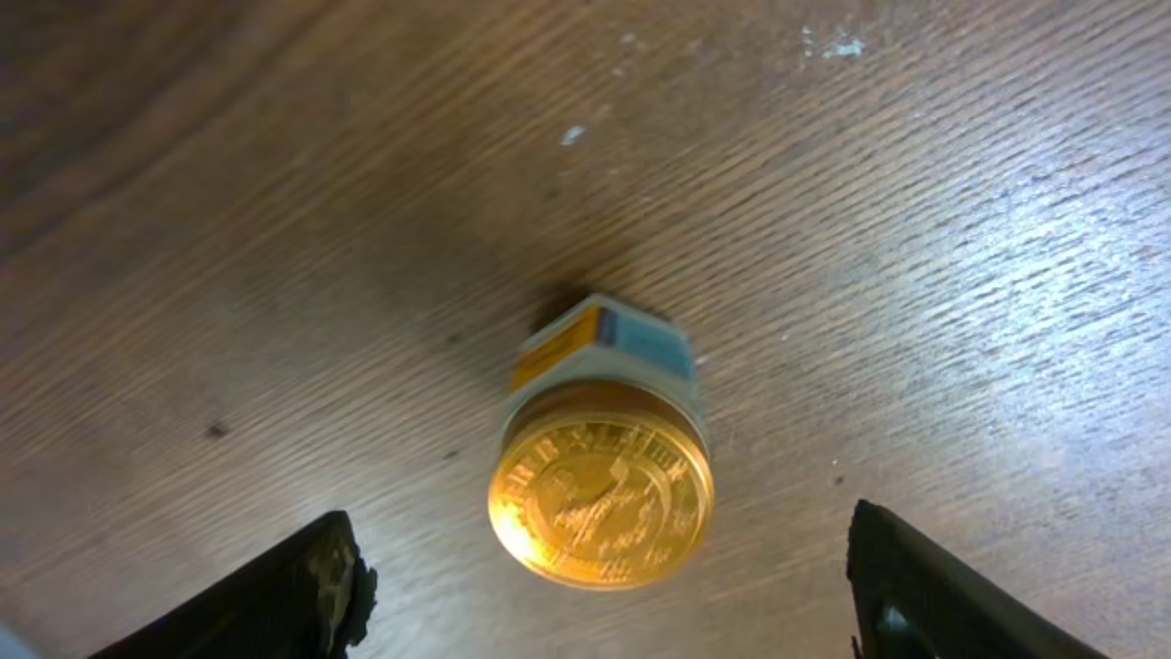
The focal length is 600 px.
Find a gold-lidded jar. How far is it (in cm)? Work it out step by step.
Pixel: (599, 491)
Edge pixels: (507, 422), (710, 471)
Apparent size = sqrt((710 - 507)^2 + (471 - 422)^2) = 209 px
Physical size ≈ 3.6 cm
Distance from the camera = focal length * physical size / apparent size = 600 * 3.6 / 209 = 10.3 cm
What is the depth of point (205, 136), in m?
0.13
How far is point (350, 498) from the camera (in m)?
0.17
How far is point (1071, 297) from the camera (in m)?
0.13
